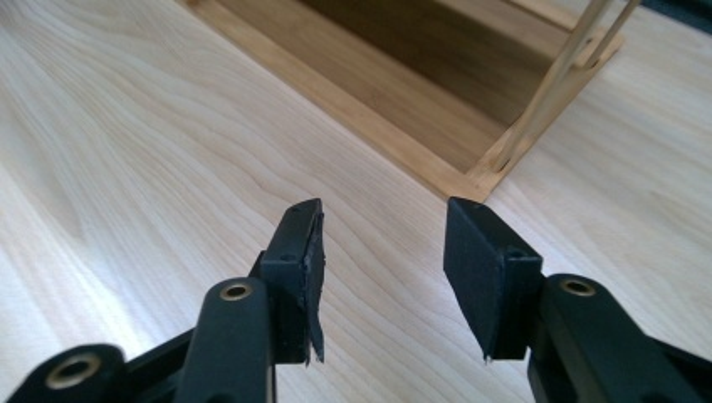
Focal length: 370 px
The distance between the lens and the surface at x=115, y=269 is 22.7 cm.
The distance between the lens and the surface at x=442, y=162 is 24.9 cm.
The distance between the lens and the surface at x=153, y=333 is 20.9 cm.
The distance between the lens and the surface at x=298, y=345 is 7.6 cm.
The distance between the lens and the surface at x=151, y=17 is 33.8 cm.
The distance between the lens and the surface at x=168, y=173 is 25.9 cm.
